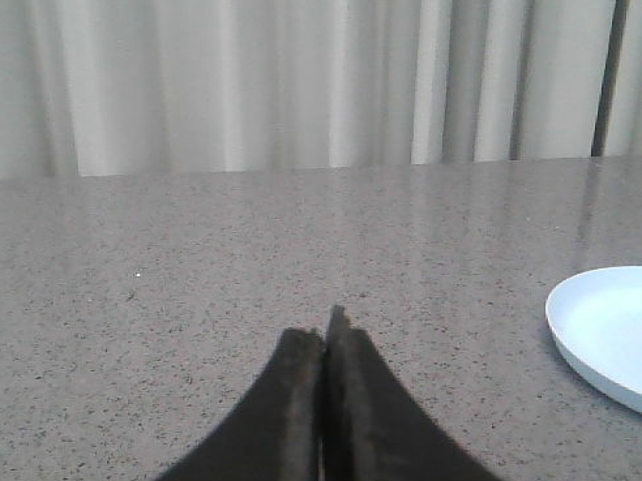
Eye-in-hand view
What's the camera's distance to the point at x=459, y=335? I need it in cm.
44.8
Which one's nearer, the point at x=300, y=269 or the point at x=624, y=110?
point at x=300, y=269
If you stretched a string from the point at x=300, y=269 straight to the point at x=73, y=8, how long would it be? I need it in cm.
40.9
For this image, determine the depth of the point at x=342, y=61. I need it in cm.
75.8
